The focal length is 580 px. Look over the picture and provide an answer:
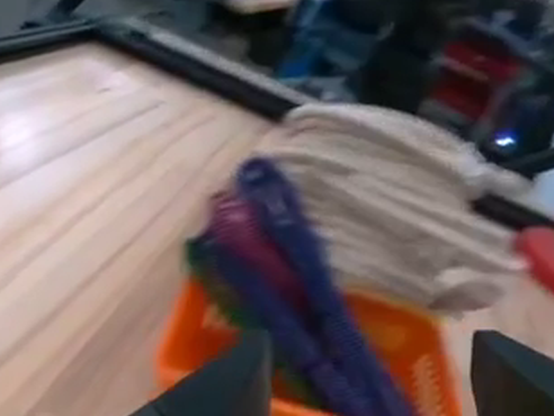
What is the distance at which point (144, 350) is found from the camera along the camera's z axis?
32.1 centimetres

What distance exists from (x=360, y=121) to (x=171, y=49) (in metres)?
0.56

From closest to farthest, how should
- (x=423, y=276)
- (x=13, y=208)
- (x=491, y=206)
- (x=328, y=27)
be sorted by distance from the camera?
(x=423, y=276), (x=13, y=208), (x=491, y=206), (x=328, y=27)

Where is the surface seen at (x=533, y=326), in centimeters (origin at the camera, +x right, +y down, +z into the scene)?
(24.9, 11.5, 54.0)

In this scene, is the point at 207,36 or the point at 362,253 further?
the point at 207,36

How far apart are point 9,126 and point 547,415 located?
49.4 centimetres

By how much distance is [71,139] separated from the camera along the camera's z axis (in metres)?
0.51

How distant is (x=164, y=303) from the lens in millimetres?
362

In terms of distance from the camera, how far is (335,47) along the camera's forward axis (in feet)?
11.19

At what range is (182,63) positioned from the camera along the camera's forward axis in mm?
782

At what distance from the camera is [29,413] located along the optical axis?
26.2 cm

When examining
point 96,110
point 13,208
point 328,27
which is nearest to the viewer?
point 13,208

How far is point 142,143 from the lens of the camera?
55.8cm

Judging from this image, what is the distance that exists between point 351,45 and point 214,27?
123.1 cm

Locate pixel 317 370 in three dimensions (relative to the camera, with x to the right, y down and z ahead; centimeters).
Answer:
(2.1, 8.3, 29.1)

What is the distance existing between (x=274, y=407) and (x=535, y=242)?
0.54 metres

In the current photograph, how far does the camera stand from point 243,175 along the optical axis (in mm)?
297

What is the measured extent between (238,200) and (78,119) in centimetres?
31.3

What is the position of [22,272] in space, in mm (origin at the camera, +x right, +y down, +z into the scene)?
(-144, 37, 340)

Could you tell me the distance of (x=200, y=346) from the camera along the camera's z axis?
31.5cm

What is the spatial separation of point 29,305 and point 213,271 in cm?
10.4

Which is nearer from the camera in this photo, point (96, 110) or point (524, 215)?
point (96, 110)

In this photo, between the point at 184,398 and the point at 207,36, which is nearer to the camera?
the point at 184,398
